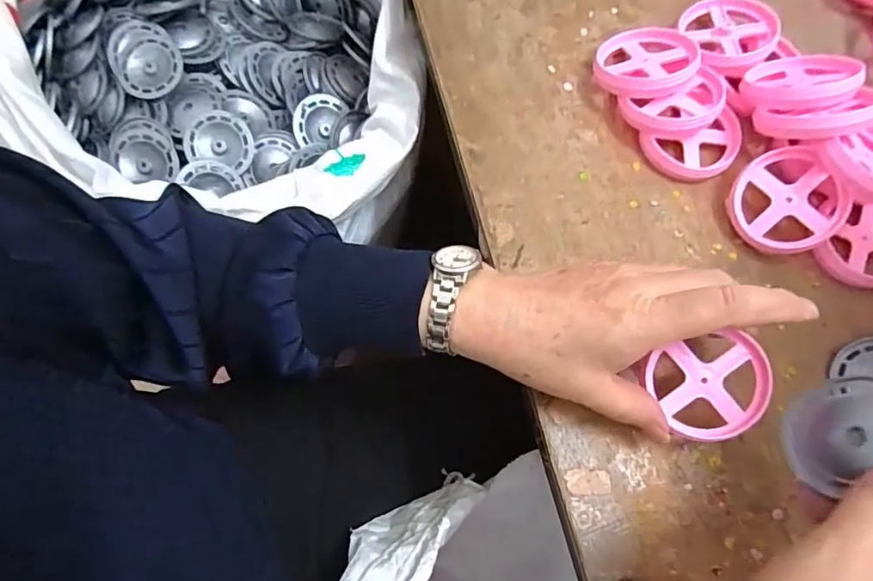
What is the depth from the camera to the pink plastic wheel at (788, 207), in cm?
33.0
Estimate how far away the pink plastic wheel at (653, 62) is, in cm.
35.0
